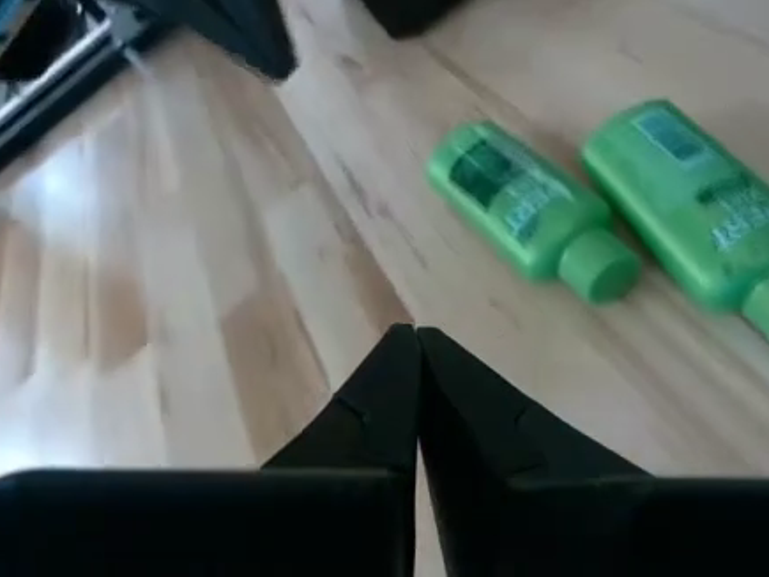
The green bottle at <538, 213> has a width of 3.8 cm.
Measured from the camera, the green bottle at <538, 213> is 20.1 cm away.
